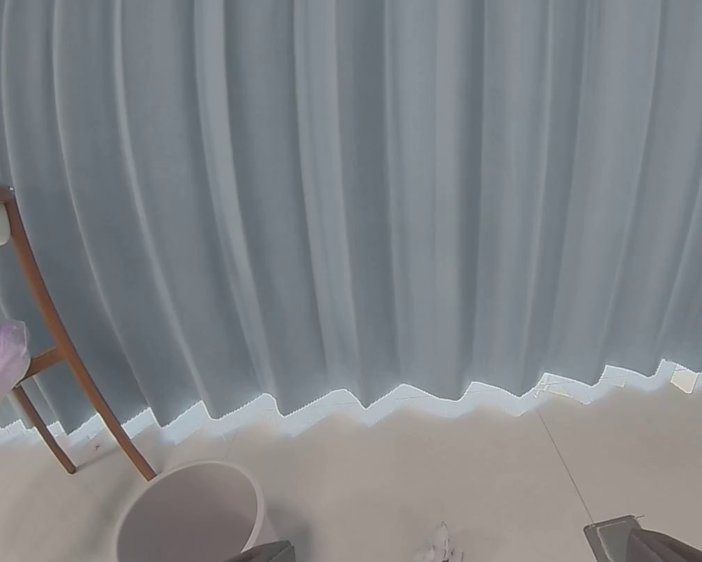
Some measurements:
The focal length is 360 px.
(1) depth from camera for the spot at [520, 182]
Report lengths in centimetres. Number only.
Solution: 69.5
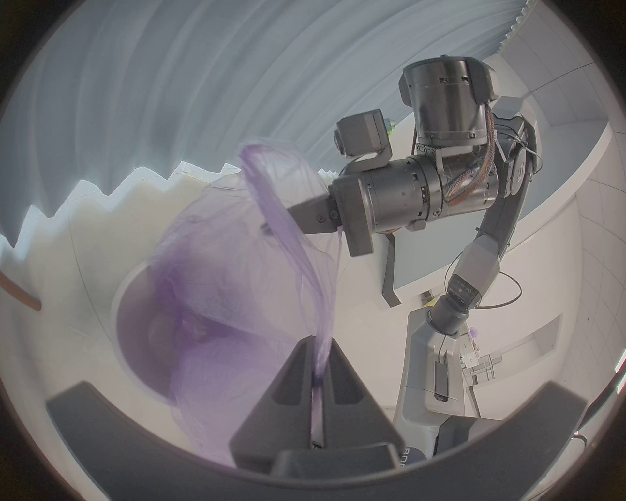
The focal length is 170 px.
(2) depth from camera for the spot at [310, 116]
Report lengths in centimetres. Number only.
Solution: 71.7
